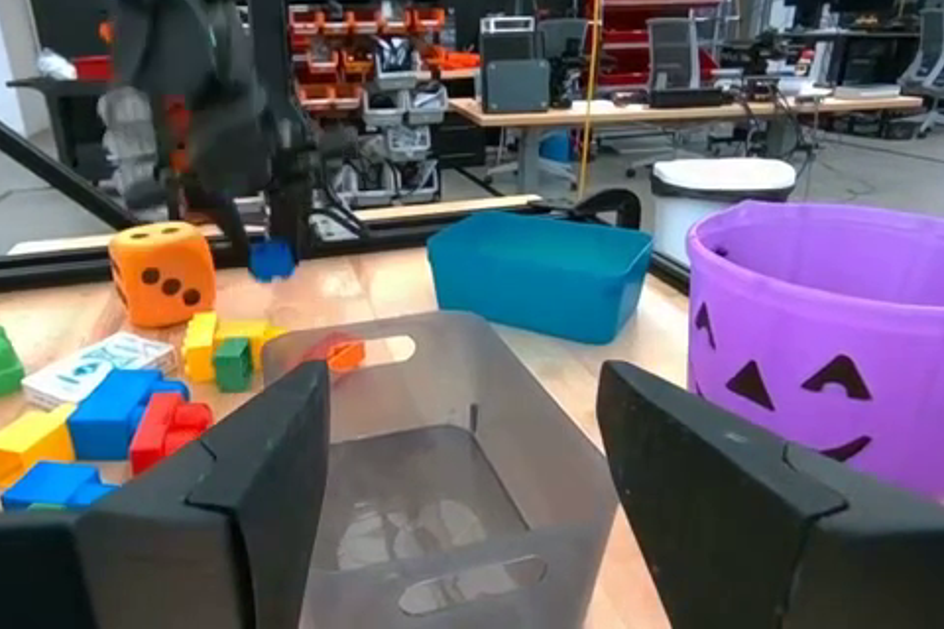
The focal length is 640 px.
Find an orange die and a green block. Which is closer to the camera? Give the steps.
Orange die: at (158, 252), depth ≈ 56.2 cm
Green block: at (233, 356), depth ≈ 46.7 cm
Compare the depths: 46.7 < 56.2
Answer: green block
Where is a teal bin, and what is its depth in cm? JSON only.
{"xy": [547, 274], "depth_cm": 52.7}
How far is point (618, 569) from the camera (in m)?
0.31
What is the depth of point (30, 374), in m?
0.51
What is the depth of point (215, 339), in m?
0.49
